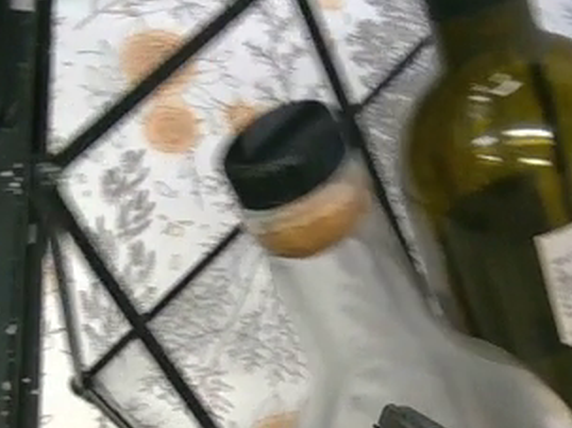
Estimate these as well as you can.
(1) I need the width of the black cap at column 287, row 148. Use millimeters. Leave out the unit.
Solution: 27
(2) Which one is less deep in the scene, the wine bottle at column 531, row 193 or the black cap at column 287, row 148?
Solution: black cap
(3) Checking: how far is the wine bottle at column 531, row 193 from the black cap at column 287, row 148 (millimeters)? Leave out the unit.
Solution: 95
